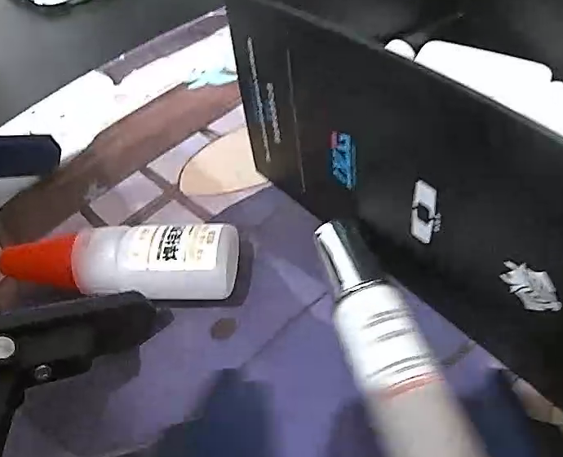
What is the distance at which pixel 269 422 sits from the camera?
4.78 inches

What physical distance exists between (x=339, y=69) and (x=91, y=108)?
17.5 cm

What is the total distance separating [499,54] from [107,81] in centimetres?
20.2

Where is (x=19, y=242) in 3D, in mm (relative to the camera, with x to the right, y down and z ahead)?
(-106, 4, 181)

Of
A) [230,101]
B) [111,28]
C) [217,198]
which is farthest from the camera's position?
[111,28]

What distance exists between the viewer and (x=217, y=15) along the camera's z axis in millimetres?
299

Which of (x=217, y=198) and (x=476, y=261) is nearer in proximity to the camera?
(x=476, y=261)

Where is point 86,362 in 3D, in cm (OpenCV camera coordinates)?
(-5.2, 3.4, 12.0)

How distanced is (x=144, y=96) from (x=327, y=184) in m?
0.137

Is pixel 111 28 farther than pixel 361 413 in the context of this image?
Yes

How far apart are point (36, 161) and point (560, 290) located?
0.202 meters

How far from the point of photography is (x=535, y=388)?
0.113m

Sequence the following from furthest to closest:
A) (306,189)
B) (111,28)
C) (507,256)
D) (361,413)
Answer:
(111,28) > (306,189) > (361,413) > (507,256)

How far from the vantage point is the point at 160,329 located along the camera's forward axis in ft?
0.477

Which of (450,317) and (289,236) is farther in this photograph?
(289,236)

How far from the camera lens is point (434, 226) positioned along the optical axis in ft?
0.372

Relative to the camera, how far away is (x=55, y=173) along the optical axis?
208 mm

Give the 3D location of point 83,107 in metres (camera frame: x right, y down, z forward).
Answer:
(-0.105, -0.064, 0.244)

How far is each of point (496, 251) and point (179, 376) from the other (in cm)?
9.0

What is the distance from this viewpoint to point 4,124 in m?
0.253

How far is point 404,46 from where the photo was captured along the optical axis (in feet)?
0.612

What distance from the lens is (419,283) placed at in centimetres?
13.3

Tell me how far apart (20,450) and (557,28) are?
0.779 ft
